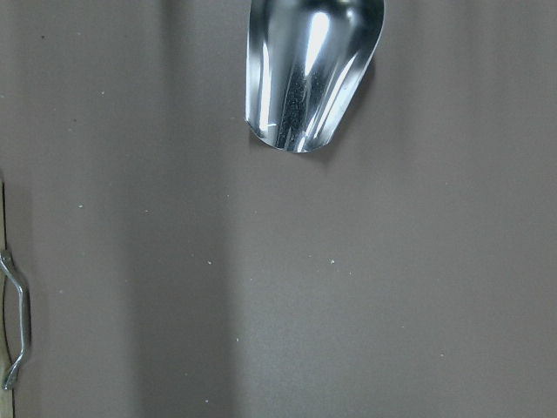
Find the distance between the spot at <257, 104> and the camera.
A: 84 cm
B: 51 cm
C: 30 cm
C: 30 cm
Need depth of the spot at <11, 77> from the camera.
A: 33 cm
B: 20 cm
C: 54 cm
A: 33 cm
What's the camera's distance to the spot at <491, 313>?
A: 62 cm
B: 33 cm
B: 33 cm
If you stretched a string from the spot at <491, 313> straight to the spot at <450, 39>, how long would it be?
A: 44 cm
B: 11 cm
C: 22 cm
C: 22 cm
what depth is the spot at <306, 106> at
A: 30 cm
B: 58 cm
A: 30 cm
Depth estimate for the spot at <221, 57>, please.
A: 32 cm
B: 22 cm
C: 47 cm
A: 32 cm
At what distance from the camera does the spot at <543, 300> appear?
A: 52 cm
B: 33 cm
B: 33 cm
